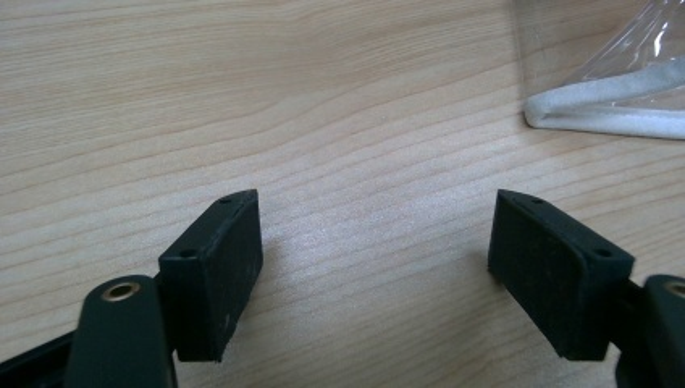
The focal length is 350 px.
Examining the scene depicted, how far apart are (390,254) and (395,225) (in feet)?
0.045

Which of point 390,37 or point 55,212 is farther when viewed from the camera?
point 390,37

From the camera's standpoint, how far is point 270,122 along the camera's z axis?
0.159m

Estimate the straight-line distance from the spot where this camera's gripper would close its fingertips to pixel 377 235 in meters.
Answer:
0.027

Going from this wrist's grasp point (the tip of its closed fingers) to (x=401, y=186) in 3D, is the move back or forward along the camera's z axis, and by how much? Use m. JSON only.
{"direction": "forward", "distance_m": 0.039}

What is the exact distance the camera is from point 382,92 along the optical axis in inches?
6.70

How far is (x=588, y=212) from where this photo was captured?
155mm

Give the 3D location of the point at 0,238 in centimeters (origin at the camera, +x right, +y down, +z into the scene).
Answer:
(-12.0, 1.5, 12.2)

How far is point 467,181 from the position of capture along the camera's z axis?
15.5cm

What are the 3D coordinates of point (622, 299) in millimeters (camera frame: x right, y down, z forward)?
(57, 21, 70)

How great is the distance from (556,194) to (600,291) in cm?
9.9

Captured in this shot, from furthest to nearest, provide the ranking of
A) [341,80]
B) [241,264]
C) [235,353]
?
[341,80]
[235,353]
[241,264]

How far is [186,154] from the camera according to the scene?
0.140 meters

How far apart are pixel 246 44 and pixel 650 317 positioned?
17.9 centimetres

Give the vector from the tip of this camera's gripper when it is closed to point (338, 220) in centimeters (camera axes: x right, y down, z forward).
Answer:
(-1.1, 0.3, 2.5)

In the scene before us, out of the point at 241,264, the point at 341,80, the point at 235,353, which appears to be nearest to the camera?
the point at 241,264

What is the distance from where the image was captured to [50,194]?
129 mm

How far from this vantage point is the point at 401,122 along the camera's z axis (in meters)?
0.164

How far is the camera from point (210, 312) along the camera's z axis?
0.222 feet

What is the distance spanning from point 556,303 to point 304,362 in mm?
81

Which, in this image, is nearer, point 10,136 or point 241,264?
point 241,264

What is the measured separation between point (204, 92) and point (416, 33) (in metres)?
0.112

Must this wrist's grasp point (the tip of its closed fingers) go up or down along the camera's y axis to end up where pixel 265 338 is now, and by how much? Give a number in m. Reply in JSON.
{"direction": "down", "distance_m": 0.043}

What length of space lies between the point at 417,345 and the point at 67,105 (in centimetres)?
16.6

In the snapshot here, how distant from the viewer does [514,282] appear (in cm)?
9.5

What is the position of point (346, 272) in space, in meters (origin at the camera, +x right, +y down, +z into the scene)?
(0.001, 0.029, 0.131)

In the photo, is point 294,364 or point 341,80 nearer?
point 294,364
